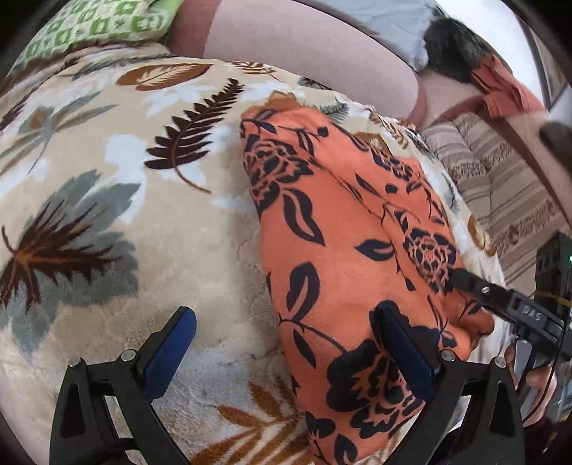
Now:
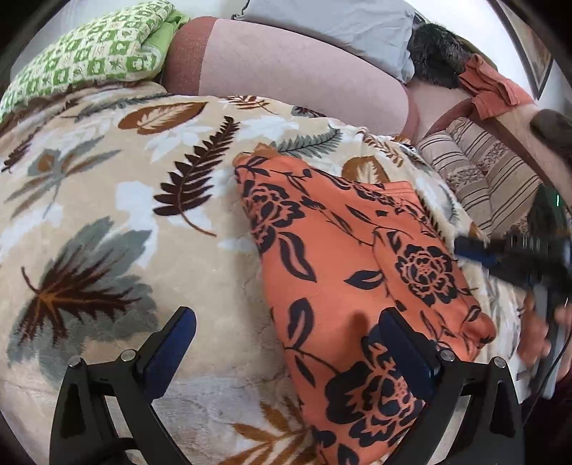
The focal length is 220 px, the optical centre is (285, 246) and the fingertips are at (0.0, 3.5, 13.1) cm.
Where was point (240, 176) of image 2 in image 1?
[245, 130]
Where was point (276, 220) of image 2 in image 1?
[281, 175]
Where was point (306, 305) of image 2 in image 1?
[310, 271]
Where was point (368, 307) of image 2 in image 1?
[379, 280]
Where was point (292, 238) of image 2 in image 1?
[298, 195]
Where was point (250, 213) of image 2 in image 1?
[251, 169]
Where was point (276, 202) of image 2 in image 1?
[282, 158]
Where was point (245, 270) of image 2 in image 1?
[240, 232]
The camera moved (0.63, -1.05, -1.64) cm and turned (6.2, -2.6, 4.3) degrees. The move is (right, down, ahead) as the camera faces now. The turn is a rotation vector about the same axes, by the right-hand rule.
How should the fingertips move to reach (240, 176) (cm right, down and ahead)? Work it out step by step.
Match in image 1: (245, 130)
Lens distortion: too large to triangulate
Depth by eye ~ 19.1 cm
Right of the camera ~ -4.1 cm
Down from the camera ~ -6.4 cm
Offset = (right, down, depth) - fingertips = (-4.1, -6.4, 19.1) - (0.0, 3.5, 13.1) = (-4.1, -9.9, 6.0) cm
Between the fingers? no
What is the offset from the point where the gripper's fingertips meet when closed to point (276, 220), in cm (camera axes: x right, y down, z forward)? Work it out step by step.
Match in image 1: (281, 175)
Lens distortion: too large to triangulate
Depth by eye ~ 14.8 cm
Right of the camera = (x - centre x) * depth / focal length = (276 - 285) * 14.8 / 220 = -0.6 cm
Down from the camera = (y - centre y) * depth / focal length = (220 - 246) * 14.8 / 220 = -1.7 cm
Offset = (right, down, depth) - fingertips = (-0.6, -1.7, 14.8) - (0.0, 3.5, 13.1) = (-0.6, -5.2, 1.7) cm
Between the fingers? no
